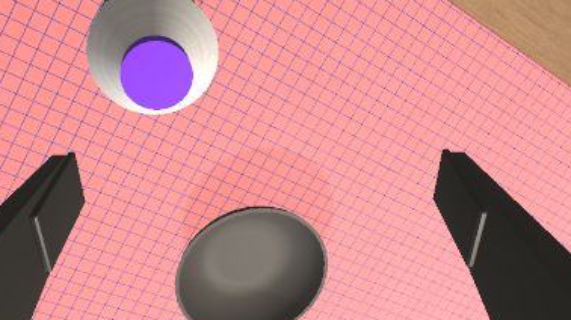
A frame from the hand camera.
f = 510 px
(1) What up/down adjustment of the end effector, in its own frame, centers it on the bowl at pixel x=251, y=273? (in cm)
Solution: down by 25.9
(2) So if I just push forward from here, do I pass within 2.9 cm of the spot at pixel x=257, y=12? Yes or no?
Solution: No.
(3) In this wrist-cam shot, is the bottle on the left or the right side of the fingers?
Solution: left
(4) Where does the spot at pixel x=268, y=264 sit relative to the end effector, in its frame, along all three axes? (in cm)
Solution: right by 0.5 / down by 25.3 / forward by 23.1
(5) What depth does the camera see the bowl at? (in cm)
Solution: 43.1
